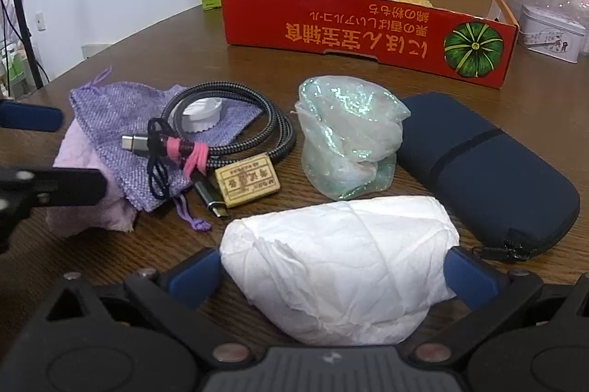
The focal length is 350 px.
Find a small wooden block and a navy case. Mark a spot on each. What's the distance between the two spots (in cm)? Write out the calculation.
Small wooden block: pixel (246, 180), depth ≈ 18.1 cm
Navy case: pixel (506, 195), depth ≈ 16.1 cm
Gap in the image plane ≈ 13.6 cm
Depth gap = 18.1 − 16.1 = 2.0 cm
Straight-line distance = √(gap in the image plane² + depth gap²) = √(13.6² + 2.0²) = 13.7 cm
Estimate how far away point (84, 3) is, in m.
0.863
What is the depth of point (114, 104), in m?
0.178
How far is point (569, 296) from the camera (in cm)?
6.7
